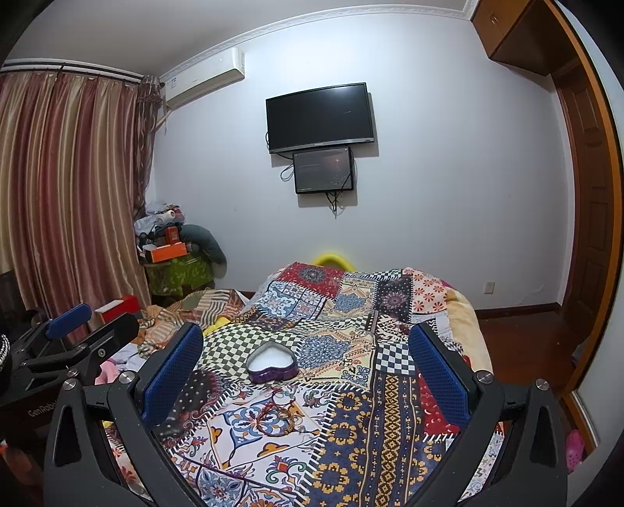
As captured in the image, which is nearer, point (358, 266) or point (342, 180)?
point (342, 180)

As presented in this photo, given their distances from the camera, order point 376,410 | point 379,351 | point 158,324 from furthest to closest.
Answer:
1. point 158,324
2. point 379,351
3. point 376,410

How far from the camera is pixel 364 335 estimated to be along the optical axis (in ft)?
1.71

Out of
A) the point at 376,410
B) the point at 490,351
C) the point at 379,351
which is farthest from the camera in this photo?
the point at 490,351

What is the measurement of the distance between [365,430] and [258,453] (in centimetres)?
14.6

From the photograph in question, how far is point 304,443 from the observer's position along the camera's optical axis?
0.24 m

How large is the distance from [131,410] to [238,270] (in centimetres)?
196.3

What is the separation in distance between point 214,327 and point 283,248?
1066mm

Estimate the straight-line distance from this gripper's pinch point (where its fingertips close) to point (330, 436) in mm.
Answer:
226

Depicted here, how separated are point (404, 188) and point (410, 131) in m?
0.40

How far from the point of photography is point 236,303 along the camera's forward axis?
1.23 meters

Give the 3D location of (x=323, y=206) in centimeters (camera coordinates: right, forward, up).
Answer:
(13.6, 161.6, 35.2)

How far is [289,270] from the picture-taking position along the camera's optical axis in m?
1.01

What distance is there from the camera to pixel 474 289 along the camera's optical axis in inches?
56.11

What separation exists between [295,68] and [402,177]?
1.14 meters

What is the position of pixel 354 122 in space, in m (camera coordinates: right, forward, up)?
(0.324, 1.345, 0.866)

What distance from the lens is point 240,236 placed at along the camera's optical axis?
73.36 inches

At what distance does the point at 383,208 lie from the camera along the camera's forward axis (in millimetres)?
1498

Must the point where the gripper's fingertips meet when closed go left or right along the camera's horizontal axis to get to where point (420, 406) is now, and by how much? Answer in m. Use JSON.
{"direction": "right", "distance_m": 0.188}

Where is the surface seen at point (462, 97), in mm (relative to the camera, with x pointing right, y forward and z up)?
(1090, 1106, 1101)

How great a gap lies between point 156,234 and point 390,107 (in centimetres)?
192.1

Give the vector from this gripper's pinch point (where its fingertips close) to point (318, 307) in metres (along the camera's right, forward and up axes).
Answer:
(0.050, 0.685, -0.132)

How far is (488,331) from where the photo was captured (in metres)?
1.30

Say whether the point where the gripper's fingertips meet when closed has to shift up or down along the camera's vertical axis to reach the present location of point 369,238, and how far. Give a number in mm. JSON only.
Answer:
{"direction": "up", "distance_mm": 167}

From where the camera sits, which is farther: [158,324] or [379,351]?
[158,324]

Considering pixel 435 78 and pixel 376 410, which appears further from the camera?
pixel 435 78

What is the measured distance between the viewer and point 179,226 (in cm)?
165.7
